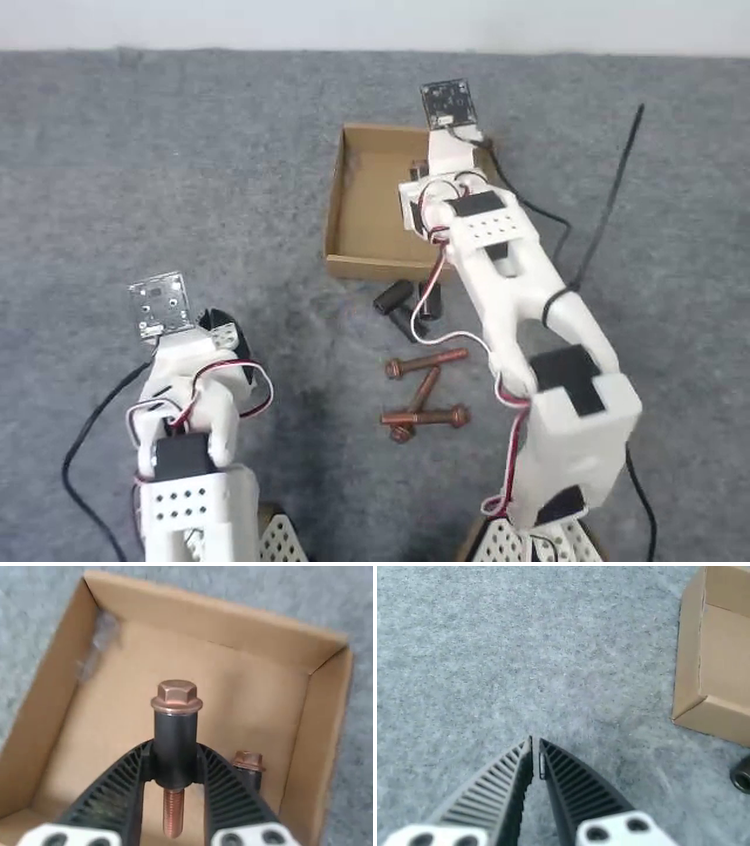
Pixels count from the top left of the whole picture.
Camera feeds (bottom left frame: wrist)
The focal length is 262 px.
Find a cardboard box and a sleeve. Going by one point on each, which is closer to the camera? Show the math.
Cardboard box: at (221, 621), depth ~ 17.4 cm
Sleeve: at (173, 732), depth ~ 10.9 cm
Comparison: 10.9 < 17.4
Closer: sleeve
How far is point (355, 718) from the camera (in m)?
0.179
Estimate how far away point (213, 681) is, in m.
0.191
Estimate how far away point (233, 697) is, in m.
0.187
